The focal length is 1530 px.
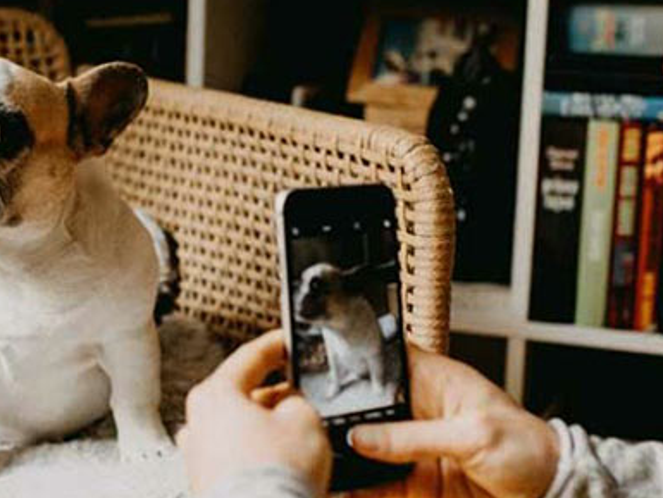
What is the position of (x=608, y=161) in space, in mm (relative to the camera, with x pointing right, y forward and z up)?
(304, 1697, 97)

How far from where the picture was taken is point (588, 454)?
2.71ft

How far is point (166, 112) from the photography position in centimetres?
153

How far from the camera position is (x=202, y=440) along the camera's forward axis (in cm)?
71

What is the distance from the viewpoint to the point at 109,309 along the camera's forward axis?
49.3 inches

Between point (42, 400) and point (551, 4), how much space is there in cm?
77

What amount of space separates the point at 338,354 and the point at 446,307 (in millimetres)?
408

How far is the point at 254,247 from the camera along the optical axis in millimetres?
1451

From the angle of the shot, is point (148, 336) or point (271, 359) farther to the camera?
point (148, 336)

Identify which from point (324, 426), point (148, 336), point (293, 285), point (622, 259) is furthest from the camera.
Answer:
point (622, 259)

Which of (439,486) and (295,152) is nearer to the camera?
(439,486)

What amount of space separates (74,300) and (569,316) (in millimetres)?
702

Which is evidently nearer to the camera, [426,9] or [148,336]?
[148,336]

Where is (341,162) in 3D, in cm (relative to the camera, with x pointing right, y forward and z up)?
(1, 134, 8)

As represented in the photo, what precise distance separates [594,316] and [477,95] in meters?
0.29

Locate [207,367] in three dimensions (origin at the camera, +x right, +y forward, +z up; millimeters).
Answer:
(-117, 1436, -112)

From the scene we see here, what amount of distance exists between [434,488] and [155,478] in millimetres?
358

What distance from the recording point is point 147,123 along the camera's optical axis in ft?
5.11

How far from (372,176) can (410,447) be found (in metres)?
0.50

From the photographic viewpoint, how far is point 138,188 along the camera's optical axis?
1583mm

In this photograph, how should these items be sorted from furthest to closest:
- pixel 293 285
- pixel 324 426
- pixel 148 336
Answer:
1. pixel 148 336
2. pixel 293 285
3. pixel 324 426

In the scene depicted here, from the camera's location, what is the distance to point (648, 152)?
169cm

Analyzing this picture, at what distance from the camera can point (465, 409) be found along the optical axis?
2.92 ft
